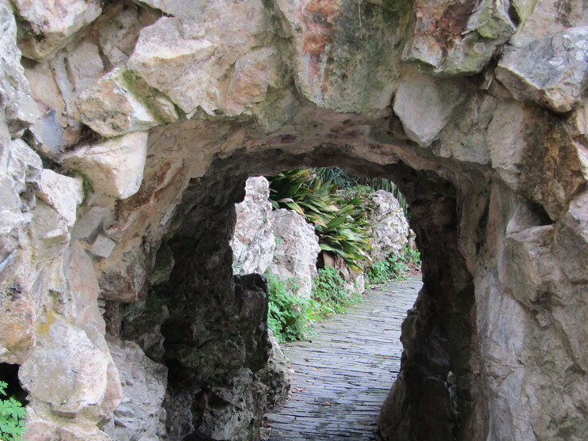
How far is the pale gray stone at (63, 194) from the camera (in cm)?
239.5
